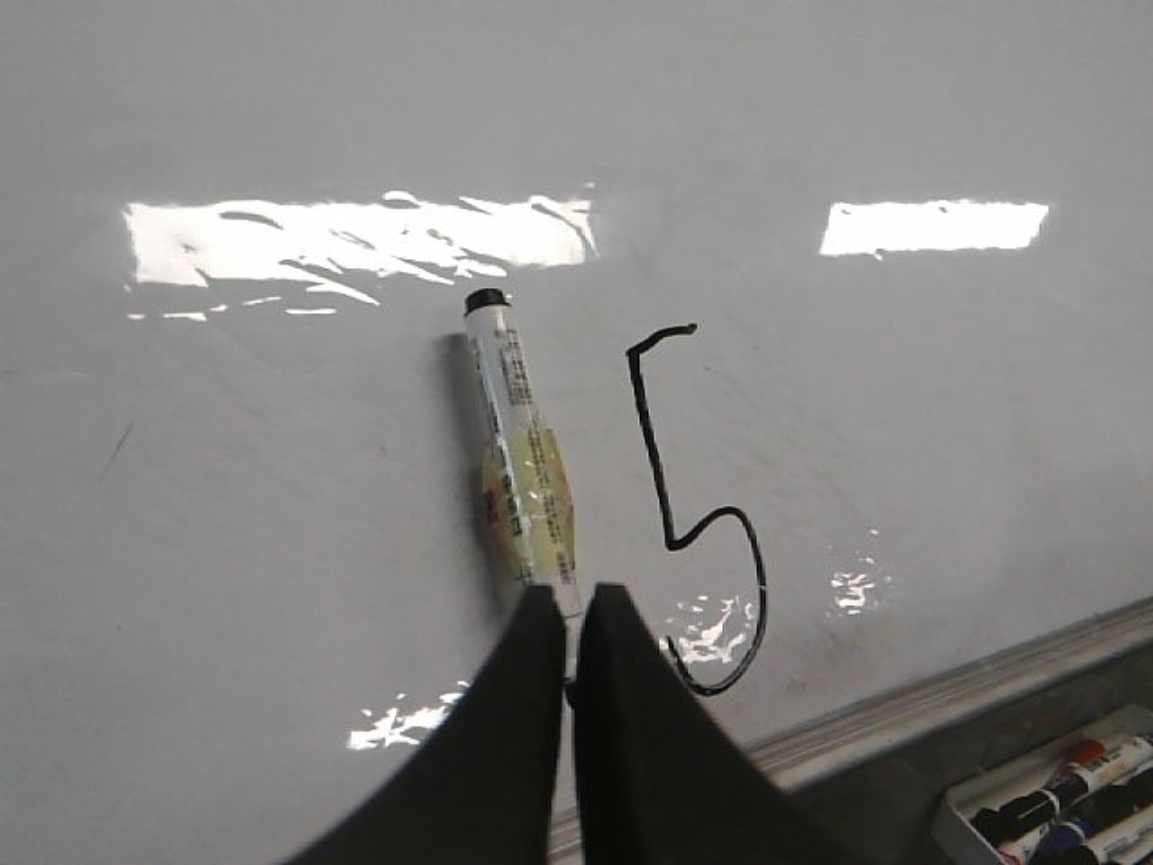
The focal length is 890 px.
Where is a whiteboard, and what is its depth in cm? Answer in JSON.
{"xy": [249, 608], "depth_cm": 23.7}
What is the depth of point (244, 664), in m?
0.233
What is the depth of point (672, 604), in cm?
29.8
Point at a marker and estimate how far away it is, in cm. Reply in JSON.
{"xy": [523, 473], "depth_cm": 26.1}
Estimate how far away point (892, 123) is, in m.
0.416
